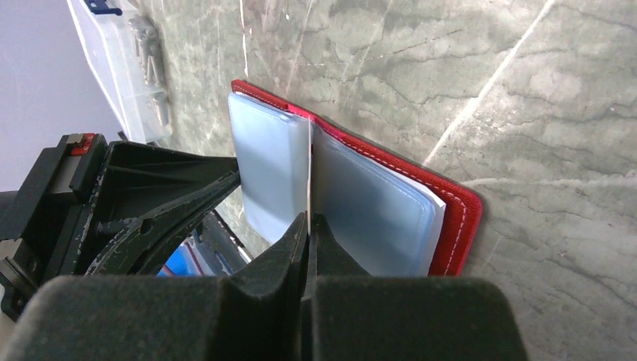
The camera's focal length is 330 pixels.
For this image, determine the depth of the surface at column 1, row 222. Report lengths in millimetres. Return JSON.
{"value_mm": 130}
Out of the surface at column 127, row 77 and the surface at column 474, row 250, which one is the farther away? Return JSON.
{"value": "surface at column 127, row 77"}
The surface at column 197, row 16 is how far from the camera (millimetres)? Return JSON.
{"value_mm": 219}
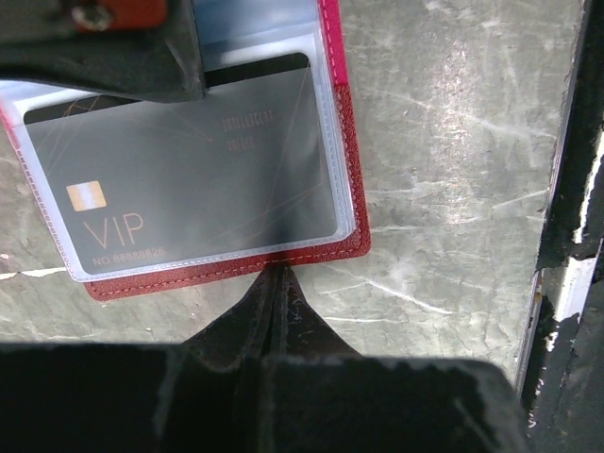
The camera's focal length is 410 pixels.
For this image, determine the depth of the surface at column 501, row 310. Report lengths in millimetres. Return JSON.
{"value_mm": 160}
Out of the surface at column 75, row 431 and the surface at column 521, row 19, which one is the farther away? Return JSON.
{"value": "surface at column 521, row 19"}
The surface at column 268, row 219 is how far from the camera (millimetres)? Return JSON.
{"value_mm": 131}
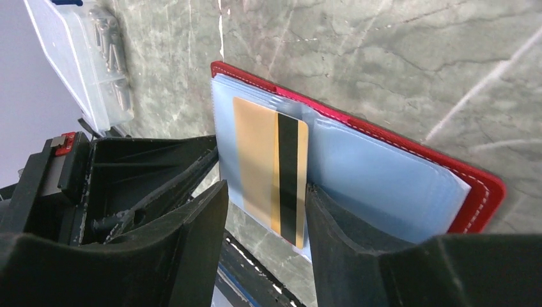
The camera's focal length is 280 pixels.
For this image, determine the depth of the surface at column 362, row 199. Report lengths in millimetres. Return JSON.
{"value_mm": 123}
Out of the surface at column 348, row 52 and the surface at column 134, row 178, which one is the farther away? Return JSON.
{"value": "surface at column 134, row 178"}
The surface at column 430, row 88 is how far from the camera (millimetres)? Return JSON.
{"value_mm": 93}
